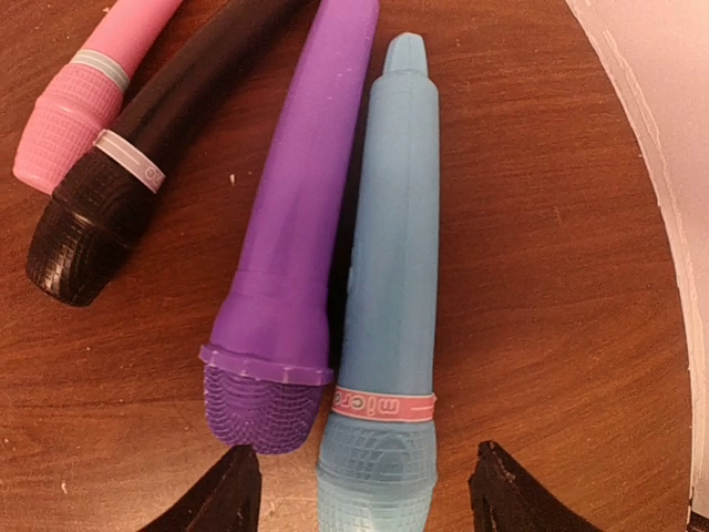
**If a vertical crop line were drawn between the pink microphone located at (80, 102) and the light blue microphone located at (378, 476), which side, left or right, should you keep to retain the pink microphone located at (80, 102)?**
left

**Would moving the light blue microphone located at (378, 476) leftward in the camera view bring it horizontally closer to the pink microphone located at (80, 102)?**
yes

